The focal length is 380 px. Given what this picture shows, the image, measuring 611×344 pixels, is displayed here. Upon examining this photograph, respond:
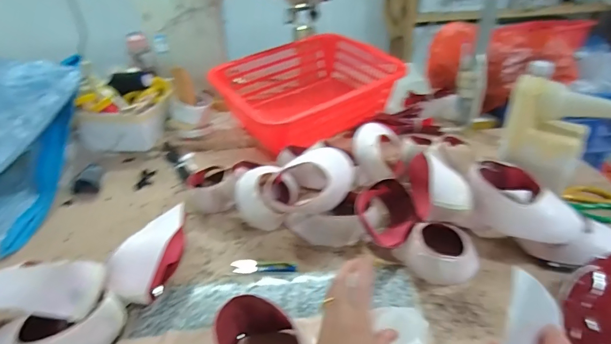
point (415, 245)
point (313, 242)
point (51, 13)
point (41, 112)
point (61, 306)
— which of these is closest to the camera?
point (61, 306)

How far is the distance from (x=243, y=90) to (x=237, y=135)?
17.2cm

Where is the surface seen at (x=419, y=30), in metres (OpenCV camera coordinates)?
(0.619, -0.771, 2.080)

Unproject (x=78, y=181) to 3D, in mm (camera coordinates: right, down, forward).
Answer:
(-465, 20, 784)

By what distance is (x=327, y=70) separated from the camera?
3.656 ft

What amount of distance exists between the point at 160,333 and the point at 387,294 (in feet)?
1.008

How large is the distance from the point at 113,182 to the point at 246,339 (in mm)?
507

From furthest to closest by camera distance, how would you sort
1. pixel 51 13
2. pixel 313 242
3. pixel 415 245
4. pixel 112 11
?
pixel 51 13, pixel 112 11, pixel 313 242, pixel 415 245

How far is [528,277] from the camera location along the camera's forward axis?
0.364m

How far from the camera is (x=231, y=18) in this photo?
1714mm

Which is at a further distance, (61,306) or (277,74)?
(277,74)

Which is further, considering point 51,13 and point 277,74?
point 51,13

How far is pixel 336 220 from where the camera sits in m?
0.658

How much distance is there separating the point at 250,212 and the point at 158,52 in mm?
619

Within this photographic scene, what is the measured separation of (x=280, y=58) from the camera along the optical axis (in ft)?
3.520

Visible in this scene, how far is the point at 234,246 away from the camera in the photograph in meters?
0.651

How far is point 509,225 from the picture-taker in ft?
1.975

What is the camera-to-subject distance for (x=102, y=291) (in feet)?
1.560

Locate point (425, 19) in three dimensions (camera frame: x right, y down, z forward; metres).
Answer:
(0.644, -0.823, 2.059)

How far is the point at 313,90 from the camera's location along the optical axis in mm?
1139

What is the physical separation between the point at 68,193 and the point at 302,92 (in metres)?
0.651

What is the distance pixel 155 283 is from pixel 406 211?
41.2cm

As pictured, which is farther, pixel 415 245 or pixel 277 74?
pixel 277 74
